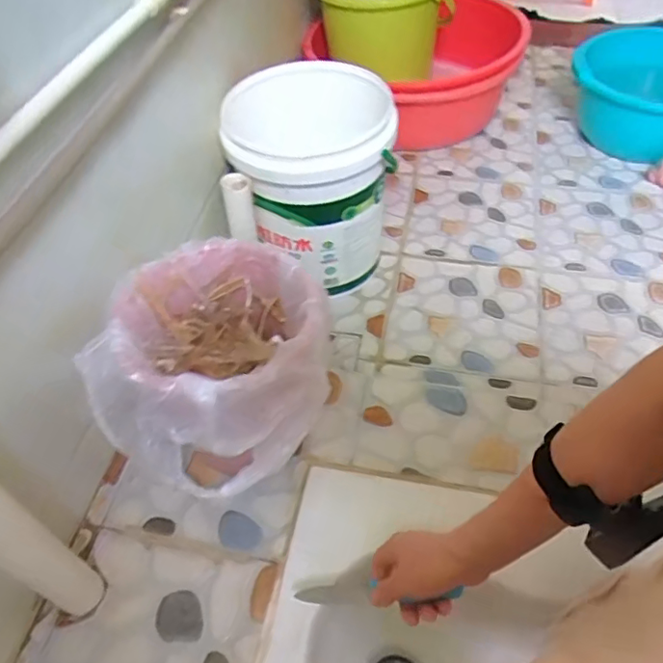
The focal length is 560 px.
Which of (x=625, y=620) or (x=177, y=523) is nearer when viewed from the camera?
(x=625, y=620)

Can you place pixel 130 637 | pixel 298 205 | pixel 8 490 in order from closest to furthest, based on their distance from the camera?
pixel 8 490
pixel 130 637
pixel 298 205

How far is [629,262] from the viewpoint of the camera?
1.217 m

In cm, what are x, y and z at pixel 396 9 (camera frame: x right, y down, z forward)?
(16.6, -82.3, 144.2)

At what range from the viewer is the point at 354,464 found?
0.769 m

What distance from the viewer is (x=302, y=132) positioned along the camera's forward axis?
1.119 meters

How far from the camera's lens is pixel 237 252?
0.703 metres

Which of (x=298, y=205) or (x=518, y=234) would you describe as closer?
(x=298, y=205)

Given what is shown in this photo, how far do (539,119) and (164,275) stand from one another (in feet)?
4.285

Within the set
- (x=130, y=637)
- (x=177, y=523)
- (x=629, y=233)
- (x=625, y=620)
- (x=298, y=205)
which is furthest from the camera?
(x=629, y=233)

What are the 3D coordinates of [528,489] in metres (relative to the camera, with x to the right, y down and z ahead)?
(0.155, 0.124, 0.445)

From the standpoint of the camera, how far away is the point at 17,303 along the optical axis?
0.694m

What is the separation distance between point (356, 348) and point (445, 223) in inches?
16.30

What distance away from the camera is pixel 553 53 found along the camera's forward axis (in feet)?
6.049

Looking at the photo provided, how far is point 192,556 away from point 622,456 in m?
0.525

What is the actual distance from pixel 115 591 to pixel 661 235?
4.145ft

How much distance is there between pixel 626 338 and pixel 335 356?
55.8 cm

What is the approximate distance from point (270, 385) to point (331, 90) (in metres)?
0.706

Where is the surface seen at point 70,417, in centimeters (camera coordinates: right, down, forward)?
(-34.5, 11.4, 74.8)

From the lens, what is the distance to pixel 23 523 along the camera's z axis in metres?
0.525

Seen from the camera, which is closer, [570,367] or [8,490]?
[8,490]

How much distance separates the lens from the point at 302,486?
76.2 cm

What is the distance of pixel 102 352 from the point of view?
1.961 ft
